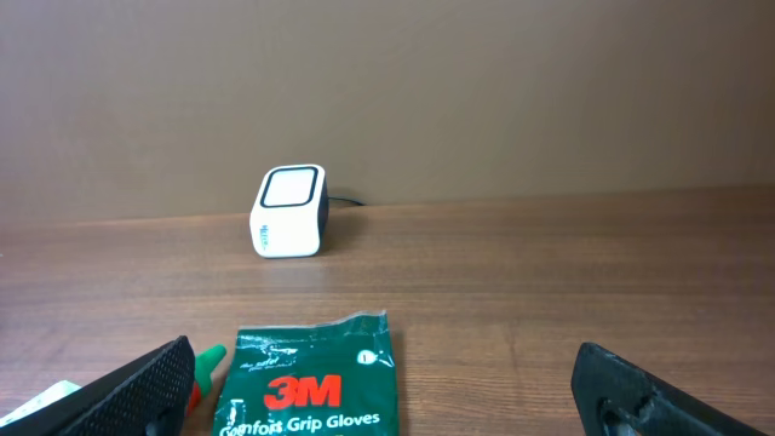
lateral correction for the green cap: left: 15 cm
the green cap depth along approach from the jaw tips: 18 cm
